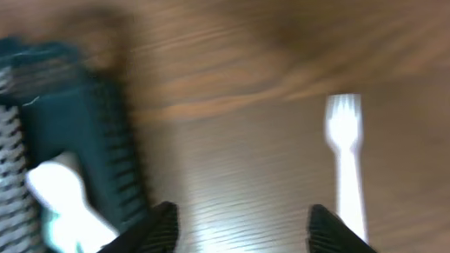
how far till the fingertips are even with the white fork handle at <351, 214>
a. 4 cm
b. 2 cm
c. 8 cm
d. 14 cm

d. 14 cm

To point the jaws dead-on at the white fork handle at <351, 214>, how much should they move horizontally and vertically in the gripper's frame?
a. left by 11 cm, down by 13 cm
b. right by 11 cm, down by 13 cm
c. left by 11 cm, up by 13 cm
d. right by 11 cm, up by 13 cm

b. right by 11 cm, down by 13 cm

